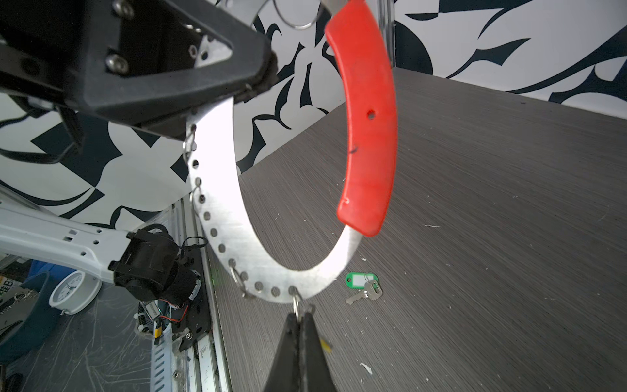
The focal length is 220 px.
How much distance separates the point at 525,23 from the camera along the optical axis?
411 millimetres

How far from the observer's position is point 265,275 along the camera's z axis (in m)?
0.098

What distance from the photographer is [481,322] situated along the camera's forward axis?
0.852ft

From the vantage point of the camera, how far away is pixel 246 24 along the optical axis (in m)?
0.100

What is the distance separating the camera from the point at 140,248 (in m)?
0.344

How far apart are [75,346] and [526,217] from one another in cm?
83.8

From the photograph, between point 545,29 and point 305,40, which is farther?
point 305,40

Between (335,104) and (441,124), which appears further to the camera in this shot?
(335,104)

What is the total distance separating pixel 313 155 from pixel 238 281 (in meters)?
0.489

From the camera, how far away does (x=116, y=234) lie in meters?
0.338

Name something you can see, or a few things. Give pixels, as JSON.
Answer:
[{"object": "keyring", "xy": [224, 218]}]

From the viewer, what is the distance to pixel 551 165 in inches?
13.37

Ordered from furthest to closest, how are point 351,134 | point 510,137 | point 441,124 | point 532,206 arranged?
point 441,124 → point 510,137 → point 532,206 → point 351,134

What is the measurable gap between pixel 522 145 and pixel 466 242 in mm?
211

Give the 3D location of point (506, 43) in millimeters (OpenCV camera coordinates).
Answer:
(425, -296, 451)

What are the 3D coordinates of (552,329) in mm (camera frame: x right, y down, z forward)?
(273, 132, 237)

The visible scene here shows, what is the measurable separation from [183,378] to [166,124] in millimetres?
390

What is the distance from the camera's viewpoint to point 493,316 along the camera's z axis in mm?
259
